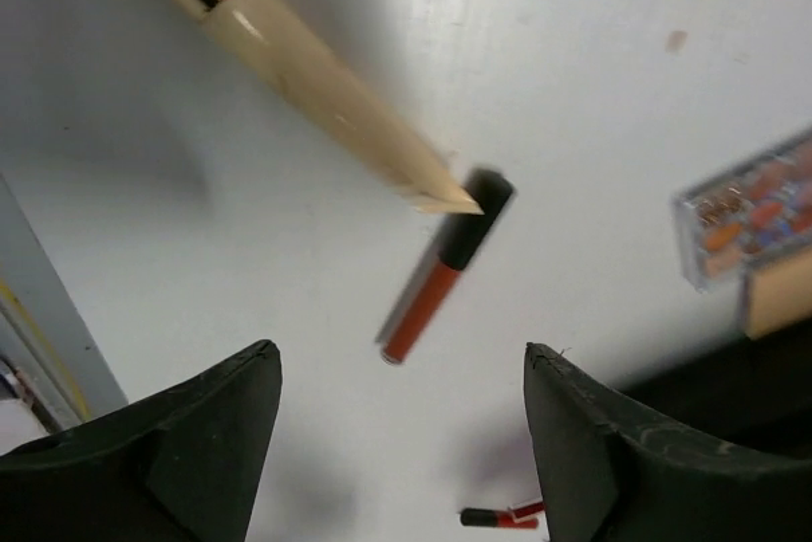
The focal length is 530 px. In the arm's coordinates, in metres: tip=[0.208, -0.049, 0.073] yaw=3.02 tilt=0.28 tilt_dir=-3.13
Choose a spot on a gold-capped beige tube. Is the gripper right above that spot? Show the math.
Gold-capped beige tube: at (236, 7)
Where the gripper would land: (357, 211)
Offset right in the picture ≈ -0.023 m
Offset up in the picture ≈ 0.077 m
Picture right, in the arm's axes = (cos(yaw), sin(yaw)) = (cos(3.02), sin(3.02)) = (-0.993, 0.121)
Picture up, in the arm's axes = (-sin(yaw), cos(yaw)) = (-0.121, -0.993)
Move = offset right × picture right + offset up × picture up = -0.023 × (-0.993, 0.121) + 0.077 × (-0.121, -0.993) = (0.014, -0.079) m
New position = tip + move = (0.208, -0.049) + (0.014, -0.079) = (0.222, -0.128) m
Length of the move = √(0.014² + (-0.079)²) = 0.080 m
Lined up (within 0.02 m)? 0.080 ≥ 0.02, so no
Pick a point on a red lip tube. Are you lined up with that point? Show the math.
Red lip tube: at (465, 231)
Where the gripper would land: (357, 211)
Offset right in the picture ≈ 0.038 m
Offset up in the picture ≈ -0.009 m
Picture right, in the arm's axes = (cos(yaw), sin(yaw)) = (cos(3.02), sin(3.02)) = (-0.993, 0.121)
Picture up, in the arm's axes = (-sin(yaw), cos(yaw)) = (-0.121, -0.993)
Move = offset right × picture right + offset up × picture up = 0.038 × (-0.993, 0.121) + (-0.009) × (-0.121, -0.993) = (-0.037, 0.014) m
New position = tip + move = (0.208, -0.049) + (-0.037, 0.014) = (0.171, -0.035) m
Length of the move = √((-0.037)² + 0.014²) = 0.040 m
Lined up (within 0.02 m)? 0.040 ≥ 0.02, so no
